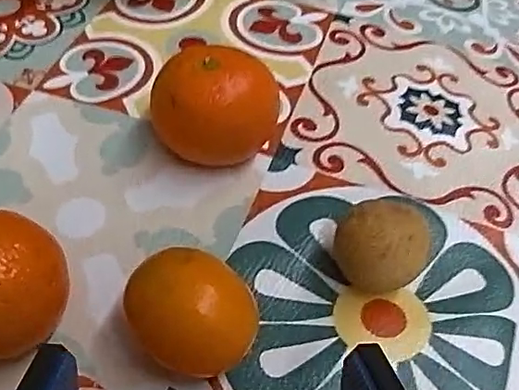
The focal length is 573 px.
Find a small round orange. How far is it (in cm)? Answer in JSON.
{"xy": [190, 311], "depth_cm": 13.3}
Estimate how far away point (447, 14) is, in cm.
24.2
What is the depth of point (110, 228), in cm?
17.8
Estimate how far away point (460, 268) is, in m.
0.17
